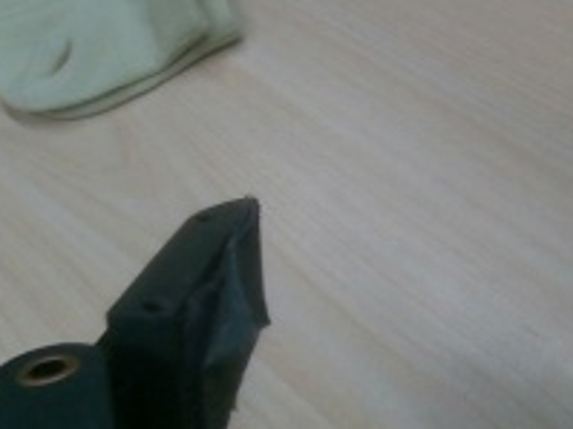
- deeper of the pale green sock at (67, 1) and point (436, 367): The pale green sock at (67, 1)
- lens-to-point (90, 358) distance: 6.7 centimetres
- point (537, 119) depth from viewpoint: 16.1 centimetres
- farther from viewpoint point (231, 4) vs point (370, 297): Point (231, 4)
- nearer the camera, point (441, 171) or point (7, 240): Point (441, 171)
